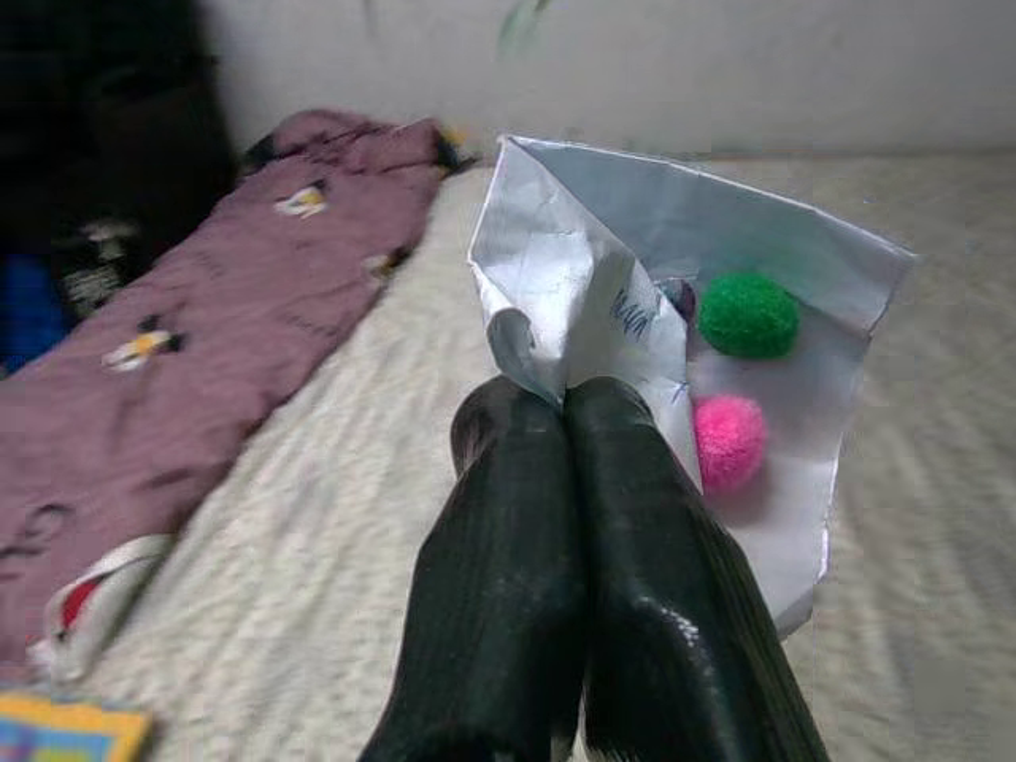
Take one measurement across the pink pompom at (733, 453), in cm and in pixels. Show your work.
Actual span ≈ 2.0 cm
Opposite edges: (726, 395), (738, 489)
Apparent span = sqrt((738 - 726)^2 + (489 - 395)^2) = 95 px
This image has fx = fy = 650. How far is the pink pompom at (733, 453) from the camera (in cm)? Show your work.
Depth = focal length * actual span / apparent span = 650 * 2.0 / 95 = 13.7 cm
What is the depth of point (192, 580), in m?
0.552
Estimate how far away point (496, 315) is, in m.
0.095
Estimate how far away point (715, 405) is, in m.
0.133
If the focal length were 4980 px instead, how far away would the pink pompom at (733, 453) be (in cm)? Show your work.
Depth = focal length * actual span / apparent span = 4980 * 2.0 / 95 = 104.8 cm
